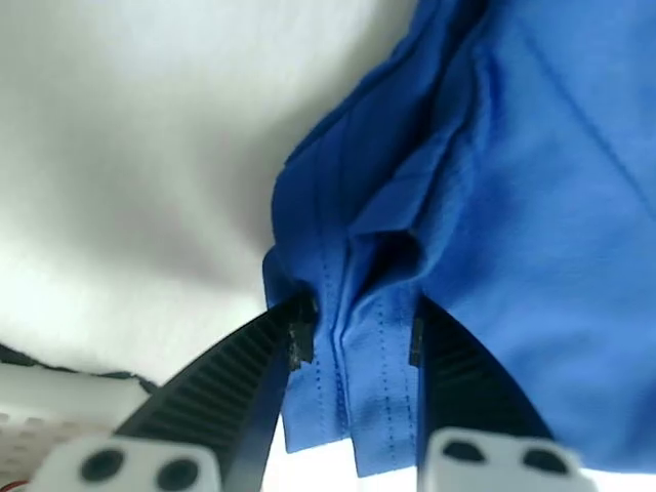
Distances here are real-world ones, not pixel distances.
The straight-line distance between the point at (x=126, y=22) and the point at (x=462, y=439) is 11 cm.
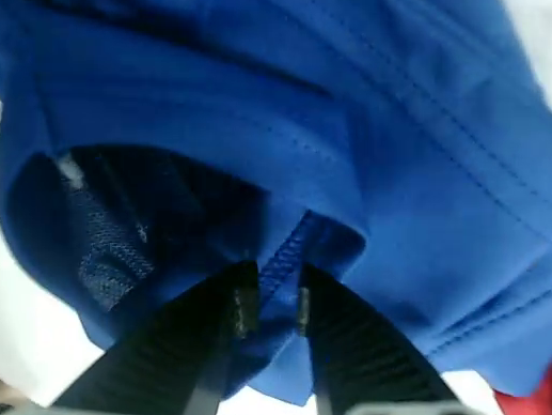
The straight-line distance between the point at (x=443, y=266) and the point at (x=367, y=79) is 5 cm.
